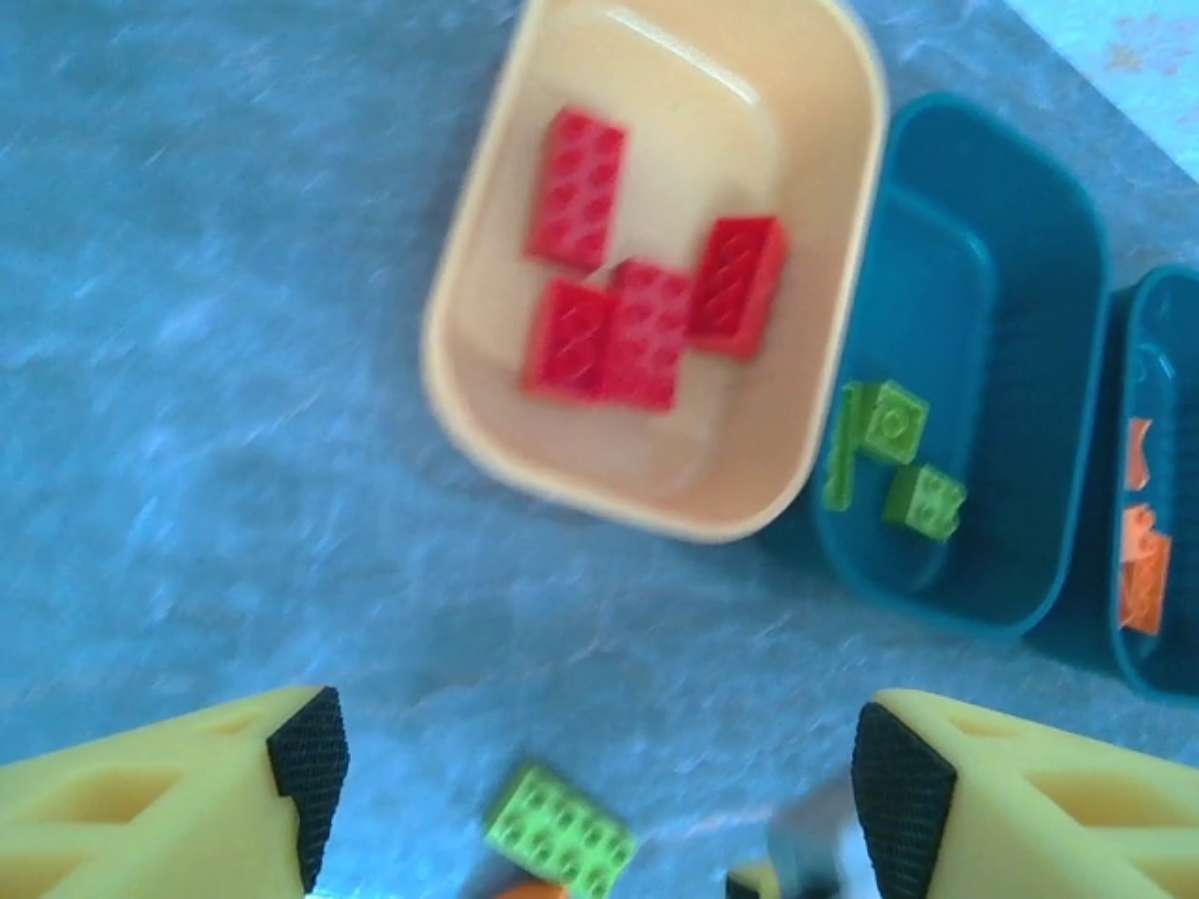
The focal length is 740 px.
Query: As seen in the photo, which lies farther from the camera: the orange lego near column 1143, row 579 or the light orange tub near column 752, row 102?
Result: the orange lego
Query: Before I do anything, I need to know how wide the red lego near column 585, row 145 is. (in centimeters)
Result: roughly 3.2 centimeters
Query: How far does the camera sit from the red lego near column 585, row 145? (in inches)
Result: roughly 12.2 inches
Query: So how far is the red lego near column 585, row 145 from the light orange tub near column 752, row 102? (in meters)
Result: roughly 0.109 meters
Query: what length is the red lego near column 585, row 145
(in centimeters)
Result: roughly 6.4 centimeters
